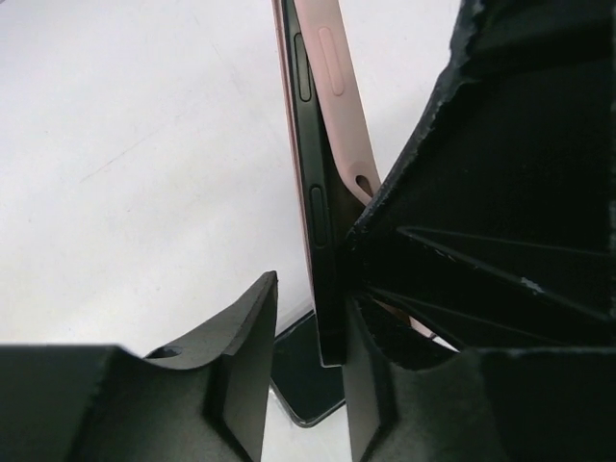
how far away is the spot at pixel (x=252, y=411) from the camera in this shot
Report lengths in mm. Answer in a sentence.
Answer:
Seen from the camera, the spot at pixel (x=252, y=411) lies at a depth of 86 mm.
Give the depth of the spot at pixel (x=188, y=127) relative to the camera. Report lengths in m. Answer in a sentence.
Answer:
The spot at pixel (x=188, y=127) appears at a camera distance of 0.367 m.
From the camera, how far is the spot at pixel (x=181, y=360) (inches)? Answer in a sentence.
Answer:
The camera is separated from the spot at pixel (x=181, y=360) by 2.7 in.
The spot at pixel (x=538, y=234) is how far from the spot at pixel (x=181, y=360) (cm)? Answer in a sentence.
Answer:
distance from the spot at pixel (x=181, y=360) to the spot at pixel (x=538, y=234) is roughly 6.6 cm
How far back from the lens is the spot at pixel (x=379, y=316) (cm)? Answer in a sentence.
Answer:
The estimated depth of the spot at pixel (x=379, y=316) from the camera is 9.8 cm.
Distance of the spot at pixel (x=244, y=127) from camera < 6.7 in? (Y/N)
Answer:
N
